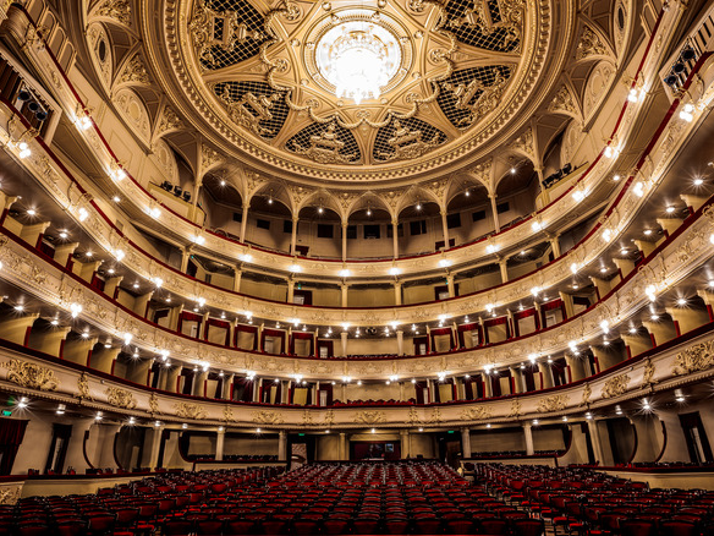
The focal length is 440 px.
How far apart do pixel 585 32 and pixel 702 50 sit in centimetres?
1155

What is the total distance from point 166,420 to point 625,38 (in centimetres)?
2364

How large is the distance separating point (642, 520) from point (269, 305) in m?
22.0

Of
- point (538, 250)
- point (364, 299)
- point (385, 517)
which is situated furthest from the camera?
point (364, 299)

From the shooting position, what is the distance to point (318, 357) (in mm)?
24776

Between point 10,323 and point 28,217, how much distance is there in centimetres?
350

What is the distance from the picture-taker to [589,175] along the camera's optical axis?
64.4ft

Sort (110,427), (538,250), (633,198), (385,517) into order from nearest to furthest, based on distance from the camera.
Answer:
1. (385,517)
2. (633,198)
3. (110,427)
4. (538,250)

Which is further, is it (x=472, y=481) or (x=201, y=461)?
(x=201, y=461)

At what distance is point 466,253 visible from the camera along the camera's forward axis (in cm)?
2692

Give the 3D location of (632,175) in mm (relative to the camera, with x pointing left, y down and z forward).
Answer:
(-8619, -2882, 13523)

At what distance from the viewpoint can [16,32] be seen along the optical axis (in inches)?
483

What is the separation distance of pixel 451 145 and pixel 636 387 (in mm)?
18454

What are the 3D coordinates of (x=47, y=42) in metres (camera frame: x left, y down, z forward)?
(10.19, -7.42, 14.59)

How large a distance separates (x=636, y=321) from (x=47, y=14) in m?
22.5

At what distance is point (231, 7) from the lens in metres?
20.8

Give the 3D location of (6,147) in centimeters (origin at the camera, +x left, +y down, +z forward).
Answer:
(871, -300, 1105)

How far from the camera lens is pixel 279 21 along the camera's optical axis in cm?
2170

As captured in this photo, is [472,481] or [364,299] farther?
[364,299]

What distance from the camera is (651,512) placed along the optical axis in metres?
5.87

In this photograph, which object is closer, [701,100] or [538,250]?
[701,100]

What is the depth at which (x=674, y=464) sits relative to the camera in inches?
505

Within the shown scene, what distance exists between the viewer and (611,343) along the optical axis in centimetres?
1811
